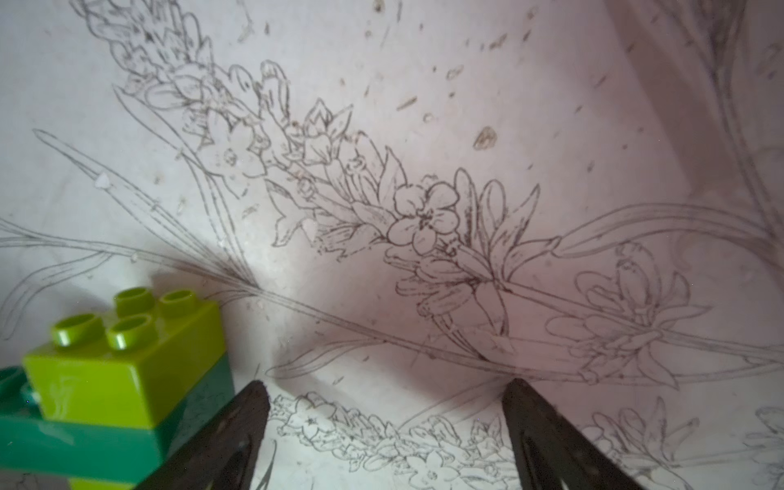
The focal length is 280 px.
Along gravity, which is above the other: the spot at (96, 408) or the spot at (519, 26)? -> It's the spot at (96, 408).
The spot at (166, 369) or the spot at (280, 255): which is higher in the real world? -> The spot at (166, 369) is higher.
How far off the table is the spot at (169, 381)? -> It's 24 mm up.
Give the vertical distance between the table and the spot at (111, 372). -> It's 31 mm up.
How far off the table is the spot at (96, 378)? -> Its height is 31 mm.
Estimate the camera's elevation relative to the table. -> The camera is at 84 mm.
